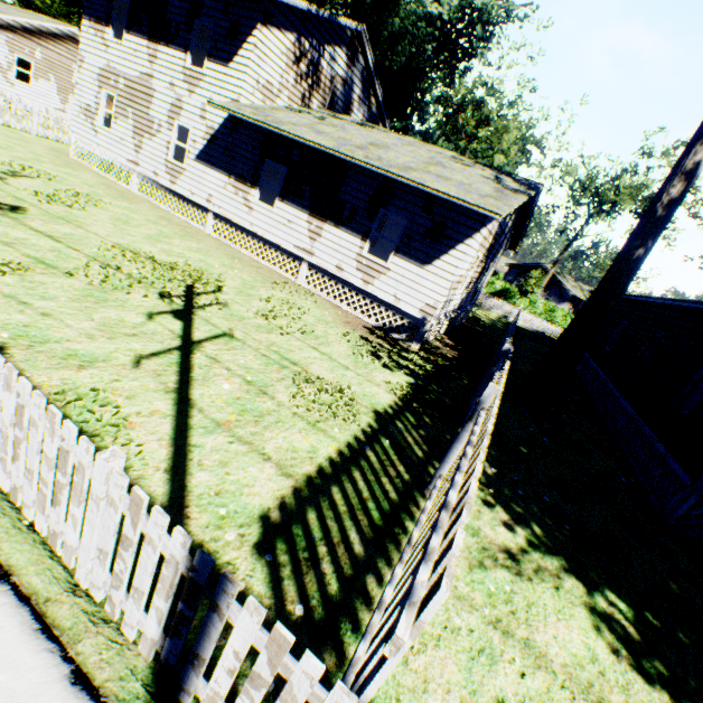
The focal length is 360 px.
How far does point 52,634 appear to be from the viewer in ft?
7.82

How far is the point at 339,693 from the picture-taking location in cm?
171

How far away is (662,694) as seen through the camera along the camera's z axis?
3.92m

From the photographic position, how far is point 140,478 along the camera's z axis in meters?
3.77

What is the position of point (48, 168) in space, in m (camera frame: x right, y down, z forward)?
(-12.15, -7.35, 14.39)

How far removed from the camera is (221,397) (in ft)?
18.1

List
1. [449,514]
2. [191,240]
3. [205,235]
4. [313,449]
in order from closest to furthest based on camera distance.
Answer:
[449,514] → [313,449] → [191,240] → [205,235]

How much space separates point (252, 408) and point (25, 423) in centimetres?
306

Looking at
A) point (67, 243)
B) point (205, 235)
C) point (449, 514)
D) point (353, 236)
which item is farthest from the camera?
point (205, 235)

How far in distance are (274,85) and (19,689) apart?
17.4m

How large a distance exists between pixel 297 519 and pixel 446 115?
4738cm

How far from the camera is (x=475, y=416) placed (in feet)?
16.1

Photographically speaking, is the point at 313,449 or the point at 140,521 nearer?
the point at 140,521

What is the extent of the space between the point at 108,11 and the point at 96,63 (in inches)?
80.8

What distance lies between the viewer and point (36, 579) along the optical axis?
2600 millimetres

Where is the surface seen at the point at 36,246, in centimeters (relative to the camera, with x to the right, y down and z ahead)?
(-674, -224, 767)

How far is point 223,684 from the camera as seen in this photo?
2127 mm

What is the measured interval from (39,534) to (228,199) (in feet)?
45.1

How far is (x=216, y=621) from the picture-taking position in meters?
2.05

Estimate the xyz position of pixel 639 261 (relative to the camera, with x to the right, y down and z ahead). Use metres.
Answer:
(8.23, -2.57, 10.22)

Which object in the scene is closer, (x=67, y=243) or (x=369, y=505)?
(x=369, y=505)

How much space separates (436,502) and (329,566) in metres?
1.37

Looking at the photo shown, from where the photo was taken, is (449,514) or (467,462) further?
(467,462)
